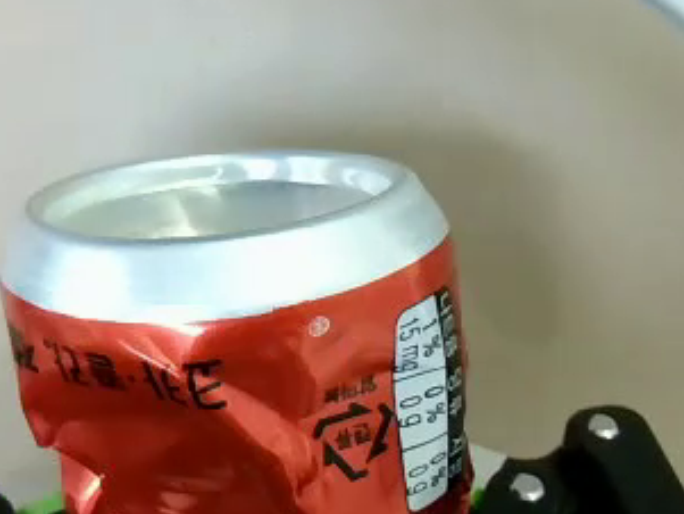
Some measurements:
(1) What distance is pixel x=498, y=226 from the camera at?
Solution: roughly 14.8cm
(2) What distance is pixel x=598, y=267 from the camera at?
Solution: roughly 14.9cm
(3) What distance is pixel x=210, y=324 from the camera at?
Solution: roughly 8.6cm
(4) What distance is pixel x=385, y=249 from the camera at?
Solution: roughly 9.4cm
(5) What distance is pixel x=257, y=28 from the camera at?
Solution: roughly 14.2cm
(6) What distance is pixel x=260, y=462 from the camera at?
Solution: roughly 9.0cm
